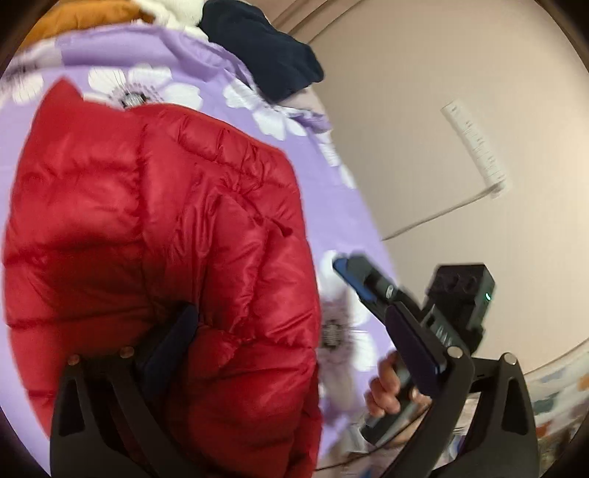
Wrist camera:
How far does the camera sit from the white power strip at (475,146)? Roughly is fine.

70 cm

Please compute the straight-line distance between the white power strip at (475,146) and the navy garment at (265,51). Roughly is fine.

93 cm

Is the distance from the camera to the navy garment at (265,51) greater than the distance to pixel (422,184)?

nope

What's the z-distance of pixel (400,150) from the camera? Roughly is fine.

92 cm

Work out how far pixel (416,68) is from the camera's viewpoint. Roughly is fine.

77 cm

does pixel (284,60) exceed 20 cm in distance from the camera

yep

